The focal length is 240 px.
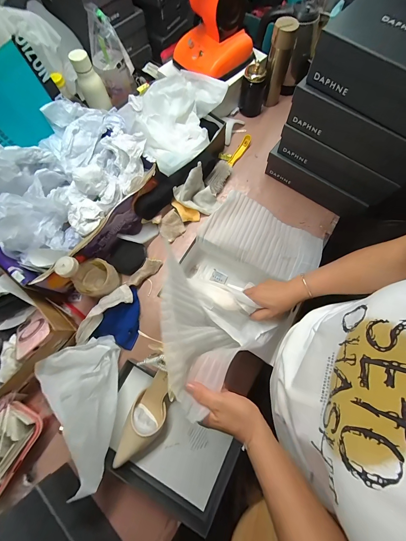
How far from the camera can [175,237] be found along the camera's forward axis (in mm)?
688

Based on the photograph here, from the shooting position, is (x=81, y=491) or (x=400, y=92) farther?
(x=81, y=491)

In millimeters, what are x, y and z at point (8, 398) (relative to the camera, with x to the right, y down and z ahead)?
(-398, 253, 557)

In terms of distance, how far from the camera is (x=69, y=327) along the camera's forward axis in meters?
0.60

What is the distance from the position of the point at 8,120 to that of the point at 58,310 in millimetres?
436

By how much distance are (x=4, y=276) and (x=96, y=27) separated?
65.8cm

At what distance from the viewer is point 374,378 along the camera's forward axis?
9.05 inches

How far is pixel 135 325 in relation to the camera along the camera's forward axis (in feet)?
2.09

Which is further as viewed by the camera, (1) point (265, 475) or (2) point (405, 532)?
(1) point (265, 475)

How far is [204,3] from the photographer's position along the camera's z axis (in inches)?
22.45

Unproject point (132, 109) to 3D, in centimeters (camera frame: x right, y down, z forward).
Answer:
(-21.8, -50.9, 71.3)

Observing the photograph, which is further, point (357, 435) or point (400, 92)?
point (400, 92)

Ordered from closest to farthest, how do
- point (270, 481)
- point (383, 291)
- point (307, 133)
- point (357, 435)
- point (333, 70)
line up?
point (357, 435) → point (383, 291) → point (270, 481) → point (333, 70) → point (307, 133)

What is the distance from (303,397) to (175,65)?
89.6 centimetres

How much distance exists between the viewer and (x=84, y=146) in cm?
58.9

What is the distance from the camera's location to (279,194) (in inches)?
28.33

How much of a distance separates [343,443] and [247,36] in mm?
949

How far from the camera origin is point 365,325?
25.6 centimetres

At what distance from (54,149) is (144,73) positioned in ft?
1.47

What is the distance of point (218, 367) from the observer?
433 mm

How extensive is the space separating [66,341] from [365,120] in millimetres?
786

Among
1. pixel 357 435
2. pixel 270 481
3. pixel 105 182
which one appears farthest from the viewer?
pixel 105 182

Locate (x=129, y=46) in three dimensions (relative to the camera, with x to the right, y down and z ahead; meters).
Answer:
(-0.253, -0.780, 0.766)
